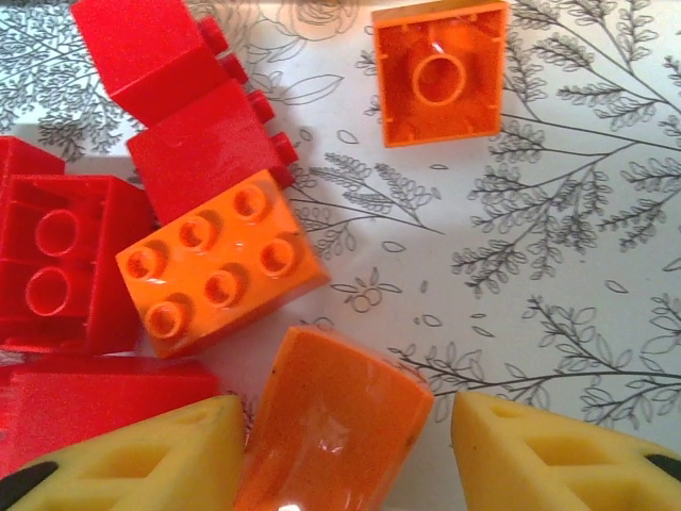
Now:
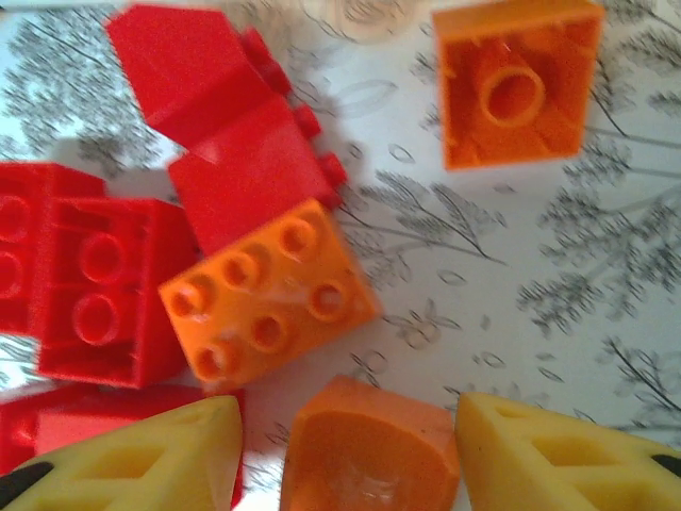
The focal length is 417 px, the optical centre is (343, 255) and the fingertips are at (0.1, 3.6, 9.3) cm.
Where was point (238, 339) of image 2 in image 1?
[192, 296]
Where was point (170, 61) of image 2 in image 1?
[133, 43]
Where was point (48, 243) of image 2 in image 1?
[4, 219]
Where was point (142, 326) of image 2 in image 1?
[95, 294]
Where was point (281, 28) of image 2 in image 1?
[239, 26]
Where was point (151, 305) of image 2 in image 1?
[105, 273]
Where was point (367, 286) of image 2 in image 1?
[316, 255]
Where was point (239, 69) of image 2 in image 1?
[197, 52]
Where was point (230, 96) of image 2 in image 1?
[188, 77]
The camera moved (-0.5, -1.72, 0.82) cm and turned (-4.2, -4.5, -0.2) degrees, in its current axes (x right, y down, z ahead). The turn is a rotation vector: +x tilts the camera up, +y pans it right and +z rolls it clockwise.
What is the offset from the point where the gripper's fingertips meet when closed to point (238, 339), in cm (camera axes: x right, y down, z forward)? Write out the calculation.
Same point in image 1: (192, 296)
Lens distortion: small
Corrected for the turn = (192, 296) rotated by (4.2, 4.5, 0.2) degrees = (229, 264)
Parallax in y = 264 - 339 = -75 px
Pixels from centre = 264 - 255 = 9 px
Depth = (focal length * move down - pixels from centre * move ahead) / parallax = (417 * (-1.72) - 9 * 0.82) / (-75) = (-717.24 - 7.38) / (-75) = -724.62 / (-75) = 9.7 cm
Right of the camera = (x - centre x) * depth / focal length = (238 - 343) * 9.7 / 417 = -2.4 cm
Down from the camera = (y - centre y) * depth / focal length = (339 - 255) * 9.7 / 417 = 2.0 cm
Offset = (right, down, depth) - fingertips = (-2.4, 2.0, 9.7) - (0.1, 3.6, 9.3) = (-2.5, -1.6, 0.4) cm
Would closing now pinch that exact spot? maybe
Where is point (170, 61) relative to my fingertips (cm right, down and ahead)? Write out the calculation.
Same point in image 1: (133, 43)
Lens distortion: small
Corrected for the turn = (133, 43) rotated by (4.2, 4.5, 0.2) degrees = (166, 11)
Parallax in y = 11 - 61 = -50 px
Pixels from centre = 11 - 255 = -244 px
Depth = (focal length * move down - pixels from centre * move ahead) / parallax = (417 * (-1.72) - (-244) * 0.82) / (-50) = (-717.24 - (-200.08)) / (-50) = -517.16 / (-50) = 10.3 cm
Right of the camera = (x - centre x) * depth / focal length = (170 - 343) * 10.3 / 417 = -4.3 cm
Down from the camera = (y - centre y) * depth / focal length = (61 - 255) * 10.3 / 417 = -4.8 cm
Offset = (right, down, depth) - fingertips = (-4.3, -4.8, 10.3) - (0.1, 3.6, 9.3) = (-4.4, -8.4, 1.0) cm
Would closing now pinch that exact spot? no
